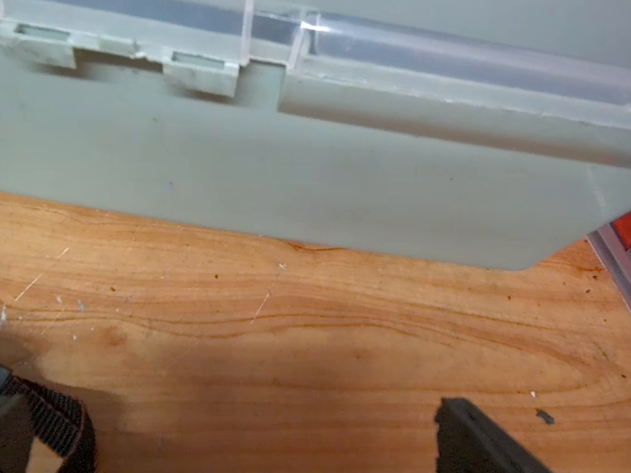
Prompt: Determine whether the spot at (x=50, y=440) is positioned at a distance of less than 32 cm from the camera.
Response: Yes

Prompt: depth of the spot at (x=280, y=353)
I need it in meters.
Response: Approximately 0.19 m

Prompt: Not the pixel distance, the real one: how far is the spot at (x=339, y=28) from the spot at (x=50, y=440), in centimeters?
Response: Approximately 16 cm

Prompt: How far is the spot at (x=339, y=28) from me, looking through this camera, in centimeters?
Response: Approximately 11 cm

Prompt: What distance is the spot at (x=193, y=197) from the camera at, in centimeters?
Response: Approximately 17 cm

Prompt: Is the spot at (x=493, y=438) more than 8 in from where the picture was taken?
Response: No

